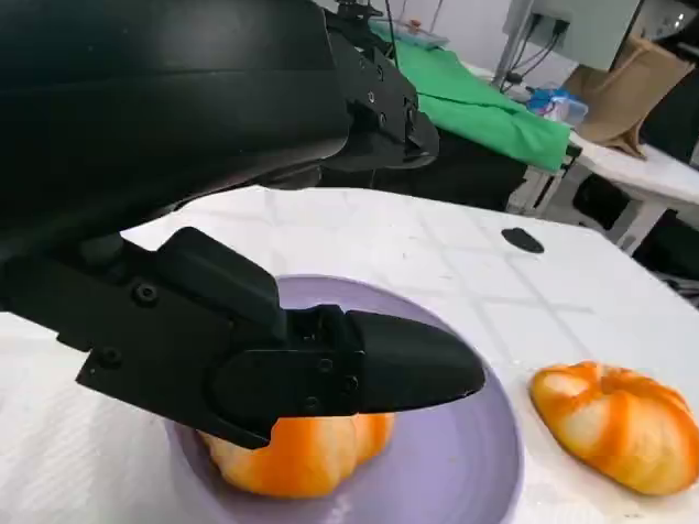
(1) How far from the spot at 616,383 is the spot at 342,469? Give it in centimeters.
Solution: Close to 22.2 centimeters.
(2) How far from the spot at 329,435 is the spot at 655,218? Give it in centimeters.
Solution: Close to 113.2 centimeters.
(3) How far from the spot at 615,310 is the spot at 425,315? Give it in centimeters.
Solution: Close to 28.7 centimeters.
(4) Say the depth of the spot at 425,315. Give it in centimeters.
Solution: Approximately 31.9 centimeters.
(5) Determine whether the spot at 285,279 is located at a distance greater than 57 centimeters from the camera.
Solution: No.
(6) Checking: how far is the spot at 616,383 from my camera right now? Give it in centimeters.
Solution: Its depth is about 30.4 centimeters.
